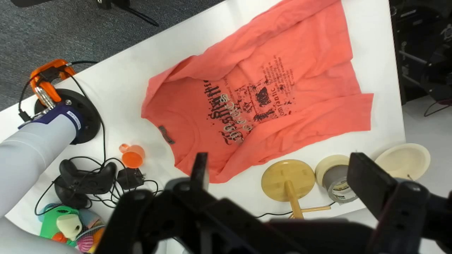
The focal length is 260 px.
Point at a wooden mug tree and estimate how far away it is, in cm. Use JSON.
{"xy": [288, 176], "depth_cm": 78.9}
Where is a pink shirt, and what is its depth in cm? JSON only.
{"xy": [254, 93], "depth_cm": 66.4}
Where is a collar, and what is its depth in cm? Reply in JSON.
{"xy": [192, 132], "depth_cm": 71.2}
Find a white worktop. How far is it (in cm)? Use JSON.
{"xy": [155, 56], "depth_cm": 61.8}
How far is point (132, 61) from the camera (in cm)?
62.4
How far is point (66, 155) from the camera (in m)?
0.758
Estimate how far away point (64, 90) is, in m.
0.650
